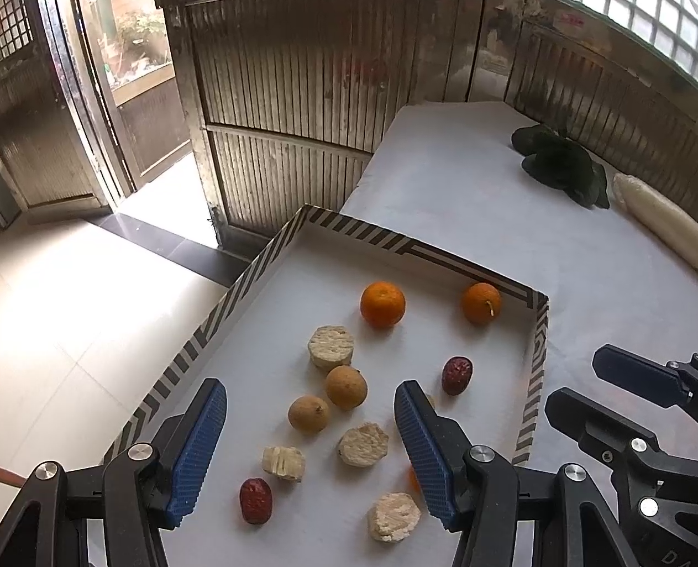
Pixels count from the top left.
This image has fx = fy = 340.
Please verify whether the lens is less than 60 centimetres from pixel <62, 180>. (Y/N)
N

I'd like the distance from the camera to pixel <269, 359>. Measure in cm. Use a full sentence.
The range from the camera to pixel <269, 359> is 23 centimetres.

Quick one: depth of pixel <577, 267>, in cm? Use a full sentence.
The camera sees pixel <577, 267> at a depth of 33 centimetres.

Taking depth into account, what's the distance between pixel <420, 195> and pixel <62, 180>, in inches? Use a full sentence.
A straight line from pixel <420, 195> to pixel <62, 180> would be 76 inches long.

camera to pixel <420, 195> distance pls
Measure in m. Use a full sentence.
From the viewpoint of this photo, pixel <420, 195> is 0.38 metres away.

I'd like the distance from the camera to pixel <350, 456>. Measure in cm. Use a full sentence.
Pixel <350, 456> lies at roughly 18 centimetres from the camera.

